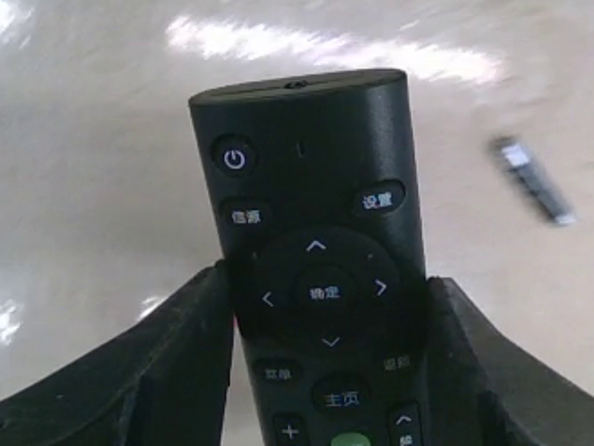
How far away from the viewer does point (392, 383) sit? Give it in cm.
roughly 14.4 cm

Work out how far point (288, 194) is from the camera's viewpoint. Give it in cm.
roughly 13.1 cm

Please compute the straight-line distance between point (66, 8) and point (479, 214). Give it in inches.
roughly 6.4 in

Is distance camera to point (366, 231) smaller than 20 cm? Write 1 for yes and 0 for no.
1

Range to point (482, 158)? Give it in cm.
roughly 26.5 cm

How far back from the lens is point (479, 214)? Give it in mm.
roughly 269 mm

